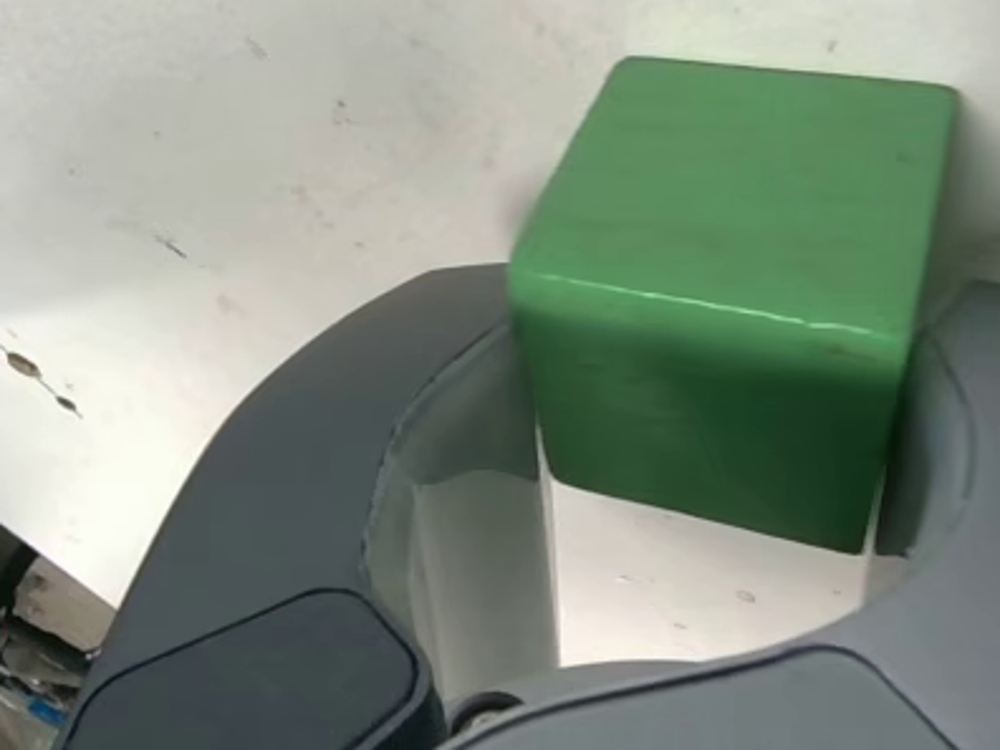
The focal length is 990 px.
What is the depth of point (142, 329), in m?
0.228
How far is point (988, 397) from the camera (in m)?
0.084
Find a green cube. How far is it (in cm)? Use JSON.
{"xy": [720, 256], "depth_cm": 9.8}
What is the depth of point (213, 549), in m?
0.082
